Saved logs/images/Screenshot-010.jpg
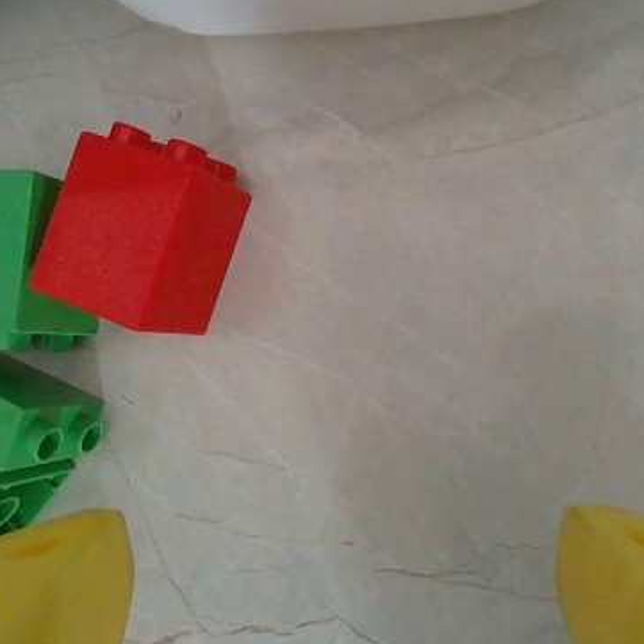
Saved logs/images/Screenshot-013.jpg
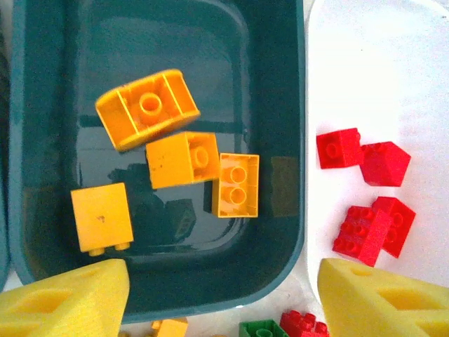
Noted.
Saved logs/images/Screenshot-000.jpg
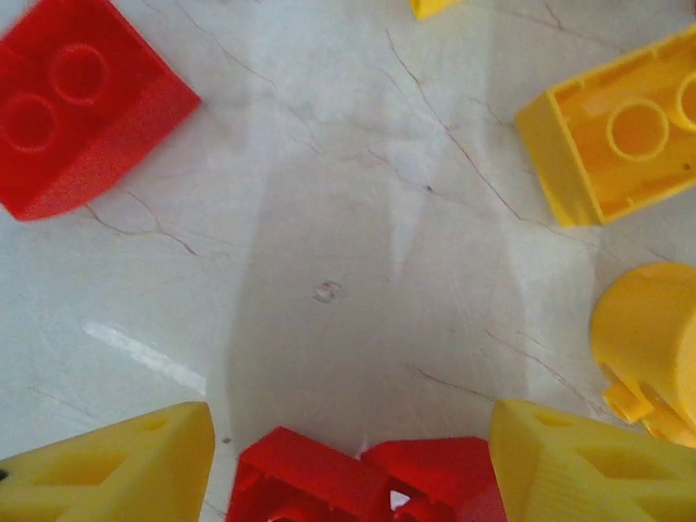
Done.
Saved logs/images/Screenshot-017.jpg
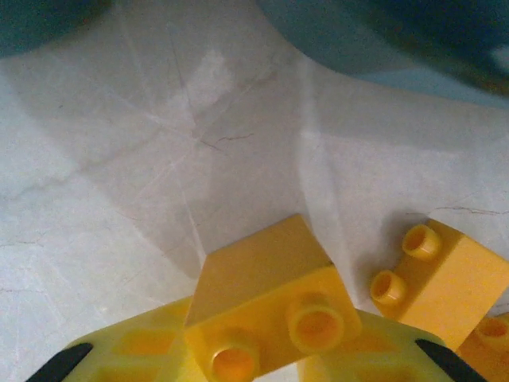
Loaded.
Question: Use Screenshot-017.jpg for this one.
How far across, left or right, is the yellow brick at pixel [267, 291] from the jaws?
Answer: right 0.1 inches

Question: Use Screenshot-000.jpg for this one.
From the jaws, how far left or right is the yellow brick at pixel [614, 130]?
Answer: right 2.3 inches

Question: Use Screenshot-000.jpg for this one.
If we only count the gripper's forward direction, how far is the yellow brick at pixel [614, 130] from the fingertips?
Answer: ~1.1 inches

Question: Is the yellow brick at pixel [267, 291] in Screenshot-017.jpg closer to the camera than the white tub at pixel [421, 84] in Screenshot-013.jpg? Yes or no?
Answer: yes

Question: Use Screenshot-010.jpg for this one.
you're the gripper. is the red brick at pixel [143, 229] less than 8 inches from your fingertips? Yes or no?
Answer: yes

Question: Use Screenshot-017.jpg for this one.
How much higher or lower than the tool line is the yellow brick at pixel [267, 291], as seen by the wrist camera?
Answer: up 1.1 inches

